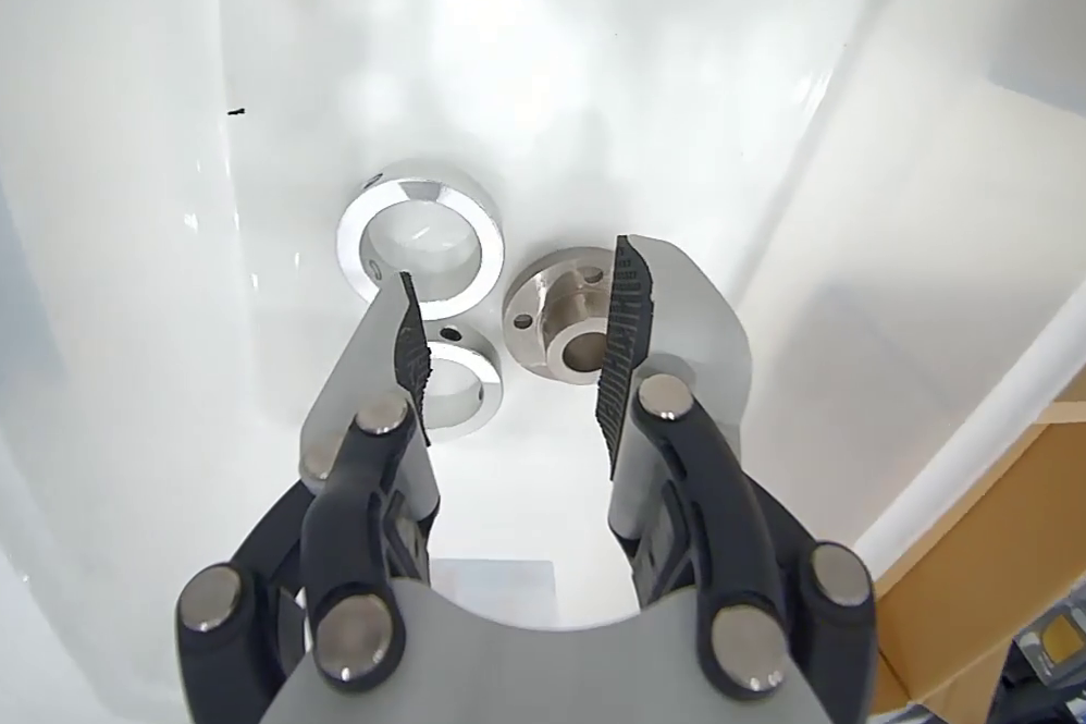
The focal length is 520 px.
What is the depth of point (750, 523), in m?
0.067
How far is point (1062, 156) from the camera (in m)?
0.184
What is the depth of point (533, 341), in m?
0.191
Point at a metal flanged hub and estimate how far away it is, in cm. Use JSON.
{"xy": [557, 302], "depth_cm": 17.9}
